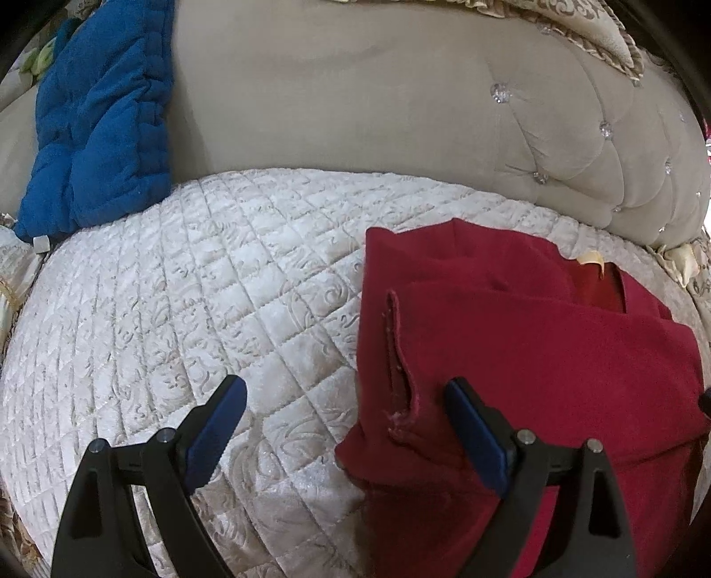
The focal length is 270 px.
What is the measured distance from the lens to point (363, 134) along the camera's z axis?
0.288 metres

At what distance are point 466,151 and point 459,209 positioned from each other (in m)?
0.087

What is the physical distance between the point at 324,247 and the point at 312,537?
20.3cm

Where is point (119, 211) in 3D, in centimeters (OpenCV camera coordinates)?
(-32.6, -13.3, 27.7)

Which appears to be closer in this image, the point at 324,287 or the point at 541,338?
the point at 541,338

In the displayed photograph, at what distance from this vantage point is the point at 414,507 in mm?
94

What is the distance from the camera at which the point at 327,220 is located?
0.243 meters

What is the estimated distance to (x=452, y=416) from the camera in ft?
0.310

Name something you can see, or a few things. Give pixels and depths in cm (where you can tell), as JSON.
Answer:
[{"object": "yellow label", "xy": [590, 258]}, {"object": "quilted white bed cover", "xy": [178, 289], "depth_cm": 19.9}, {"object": "beige tufted headboard", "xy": [356, 98], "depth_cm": 25.7}, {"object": "blue quilted cloth", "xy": [98, 114]}, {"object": "red garment", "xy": [533, 347], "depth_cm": 11.7}]

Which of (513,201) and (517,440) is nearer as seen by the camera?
(517,440)

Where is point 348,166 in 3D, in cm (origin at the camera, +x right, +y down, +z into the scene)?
(0.4, -17.9, 32.4)

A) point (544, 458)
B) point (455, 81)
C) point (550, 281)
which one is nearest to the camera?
point (544, 458)

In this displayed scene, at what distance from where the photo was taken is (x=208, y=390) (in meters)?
0.149

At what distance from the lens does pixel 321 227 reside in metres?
0.237

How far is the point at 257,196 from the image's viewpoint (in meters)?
0.281

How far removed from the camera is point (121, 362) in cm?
15.6

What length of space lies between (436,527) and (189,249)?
283mm

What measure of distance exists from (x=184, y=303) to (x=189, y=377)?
6.6 centimetres
